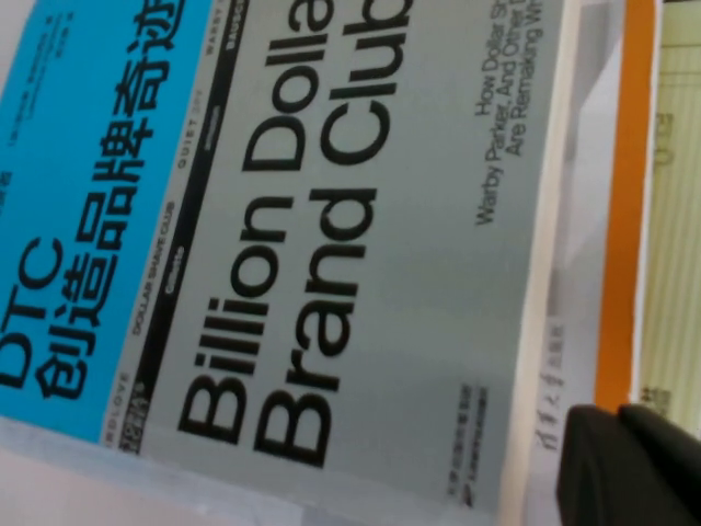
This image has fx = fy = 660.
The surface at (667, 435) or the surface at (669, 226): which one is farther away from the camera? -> The surface at (669, 226).
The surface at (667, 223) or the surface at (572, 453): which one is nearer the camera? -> The surface at (572, 453).
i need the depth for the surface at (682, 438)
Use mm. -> 101 mm.
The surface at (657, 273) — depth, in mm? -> 188 mm.
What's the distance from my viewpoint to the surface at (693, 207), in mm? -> 189 mm.
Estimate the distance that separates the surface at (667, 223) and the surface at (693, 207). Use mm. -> 8 mm.
